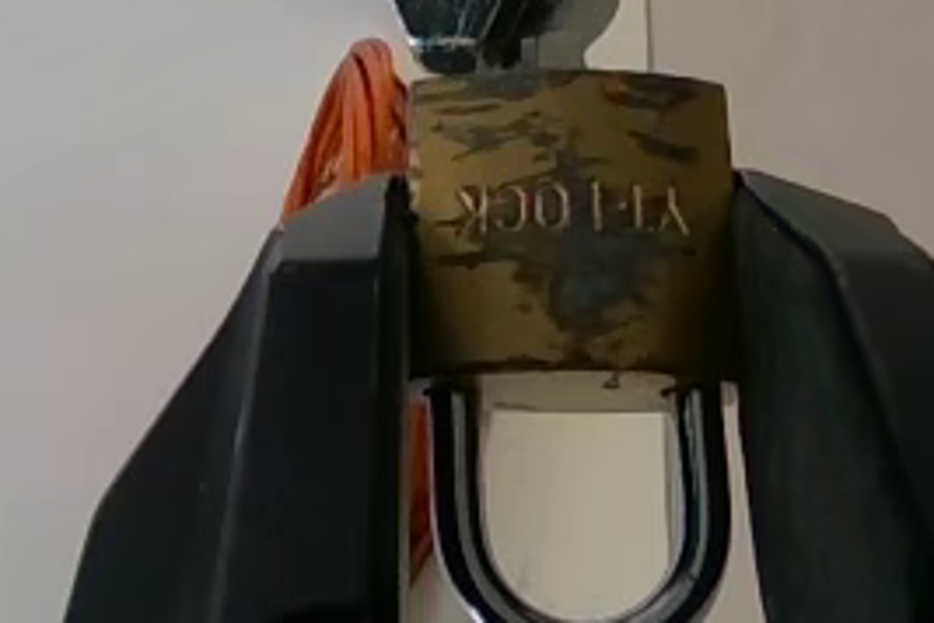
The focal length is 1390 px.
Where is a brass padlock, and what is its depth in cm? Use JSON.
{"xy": [575, 222], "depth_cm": 9.3}
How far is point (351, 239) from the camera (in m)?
0.086
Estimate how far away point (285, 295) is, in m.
0.078
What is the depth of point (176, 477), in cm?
6.8
